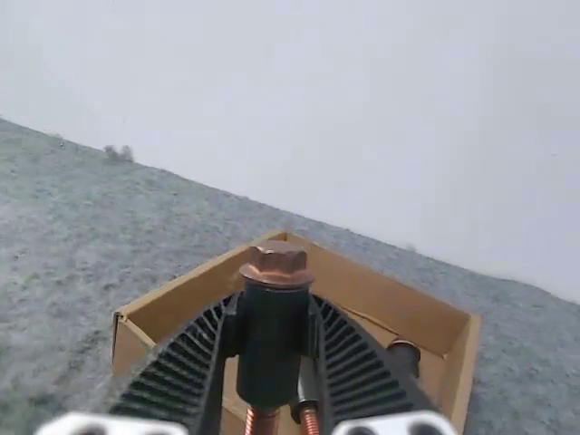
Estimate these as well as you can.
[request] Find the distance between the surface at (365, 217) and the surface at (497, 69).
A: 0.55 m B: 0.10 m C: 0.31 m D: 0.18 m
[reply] D
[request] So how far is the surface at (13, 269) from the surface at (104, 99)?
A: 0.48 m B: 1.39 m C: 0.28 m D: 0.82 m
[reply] C
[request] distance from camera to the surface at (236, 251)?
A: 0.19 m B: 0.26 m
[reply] B
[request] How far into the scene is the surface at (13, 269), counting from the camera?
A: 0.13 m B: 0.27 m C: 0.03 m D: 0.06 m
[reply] B
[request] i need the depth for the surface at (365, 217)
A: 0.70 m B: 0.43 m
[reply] B
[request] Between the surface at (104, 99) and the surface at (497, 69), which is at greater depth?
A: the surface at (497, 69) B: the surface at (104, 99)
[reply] B
